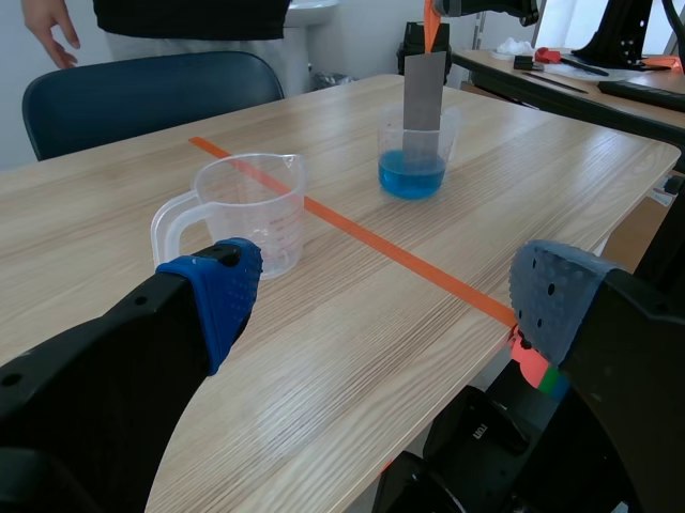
deeper of the table at column 322, row 357 and point column 295, row 471 = table at column 322, row 357
